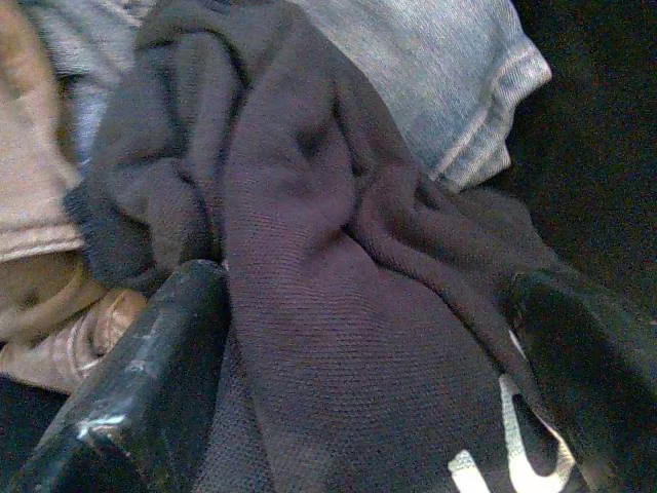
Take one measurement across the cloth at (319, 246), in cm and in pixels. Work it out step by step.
Actual size ≈ 14.3 cm
Edge pixels: (87, 246), (545, 246)
Size in the image = 545 − 87 = 458 px
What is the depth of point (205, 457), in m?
0.075
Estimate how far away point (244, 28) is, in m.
0.111
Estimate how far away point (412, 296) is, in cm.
9.2
